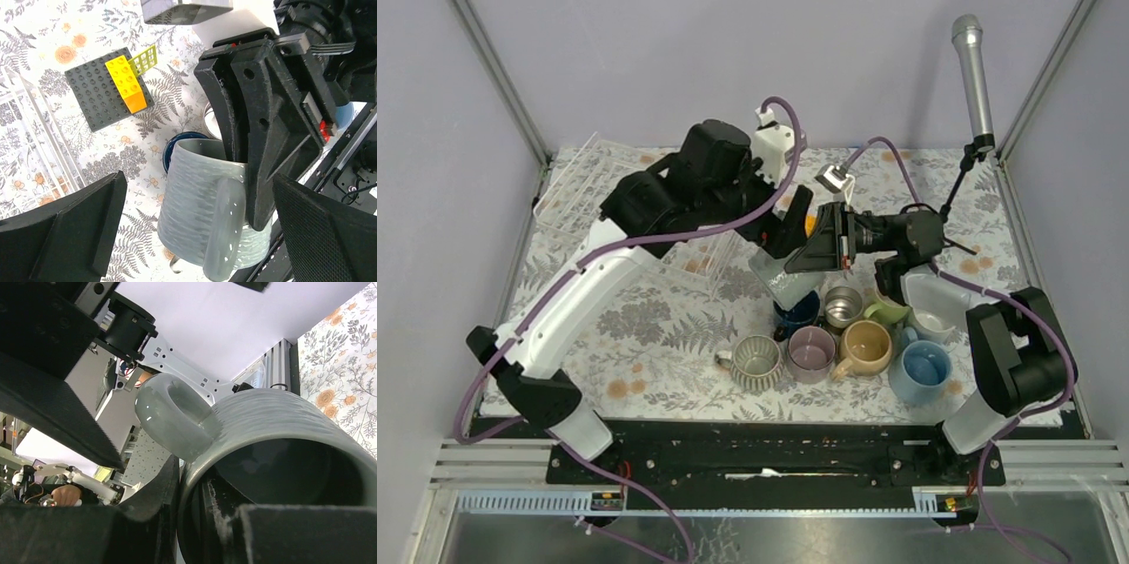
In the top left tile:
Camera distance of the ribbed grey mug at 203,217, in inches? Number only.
7.1
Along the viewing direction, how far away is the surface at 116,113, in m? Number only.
0.480
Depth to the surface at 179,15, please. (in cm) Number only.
14.2
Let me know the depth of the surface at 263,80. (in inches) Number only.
5.5
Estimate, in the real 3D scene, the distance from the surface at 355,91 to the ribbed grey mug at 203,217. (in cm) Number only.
19.0
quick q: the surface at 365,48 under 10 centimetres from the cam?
no
